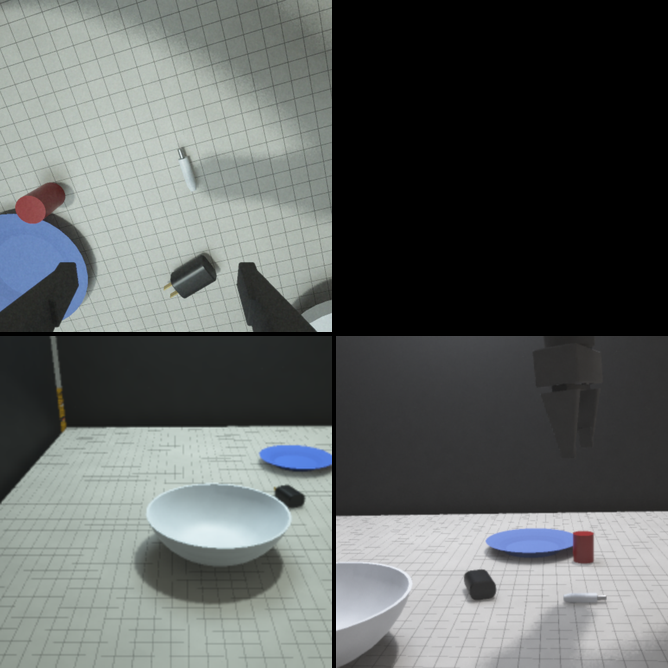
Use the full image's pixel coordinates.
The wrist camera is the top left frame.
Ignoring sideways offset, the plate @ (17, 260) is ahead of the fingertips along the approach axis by 0.17 metres.
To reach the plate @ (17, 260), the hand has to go left.
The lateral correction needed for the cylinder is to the left.
